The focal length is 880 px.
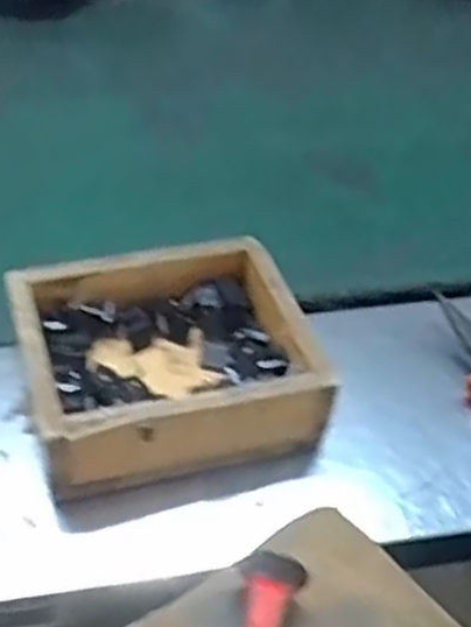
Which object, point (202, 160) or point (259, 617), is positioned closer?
point (259, 617)

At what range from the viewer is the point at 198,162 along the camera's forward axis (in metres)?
0.832

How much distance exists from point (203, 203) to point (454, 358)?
30.1cm

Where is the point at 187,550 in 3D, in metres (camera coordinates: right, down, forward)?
(-0.029, 0.143, 0.521)

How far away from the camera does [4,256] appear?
0.858 m

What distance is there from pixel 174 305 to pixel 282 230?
0.202 m

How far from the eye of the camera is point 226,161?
82.1 cm

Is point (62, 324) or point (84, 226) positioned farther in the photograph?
point (84, 226)

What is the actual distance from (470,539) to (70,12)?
0.731 m

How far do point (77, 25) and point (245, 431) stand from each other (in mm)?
641

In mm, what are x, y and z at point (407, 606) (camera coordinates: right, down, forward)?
(91, 155, 463)

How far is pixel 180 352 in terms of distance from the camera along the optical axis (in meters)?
0.604

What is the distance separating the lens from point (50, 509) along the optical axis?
20.88 inches

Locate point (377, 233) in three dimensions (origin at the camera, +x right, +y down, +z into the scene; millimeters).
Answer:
(120, -67, 763)

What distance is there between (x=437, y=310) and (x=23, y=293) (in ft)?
0.970

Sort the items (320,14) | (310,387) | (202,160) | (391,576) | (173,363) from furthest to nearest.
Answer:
(320,14) → (202,160) → (173,363) → (310,387) → (391,576)

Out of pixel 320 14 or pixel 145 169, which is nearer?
pixel 145 169

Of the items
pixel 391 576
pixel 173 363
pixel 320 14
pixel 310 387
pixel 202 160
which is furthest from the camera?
pixel 320 14

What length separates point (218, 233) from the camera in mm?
818

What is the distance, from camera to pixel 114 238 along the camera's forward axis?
0.857m

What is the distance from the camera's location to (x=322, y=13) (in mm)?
1057

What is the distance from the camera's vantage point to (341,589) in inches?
17.99

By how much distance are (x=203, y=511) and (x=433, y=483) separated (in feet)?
0.491
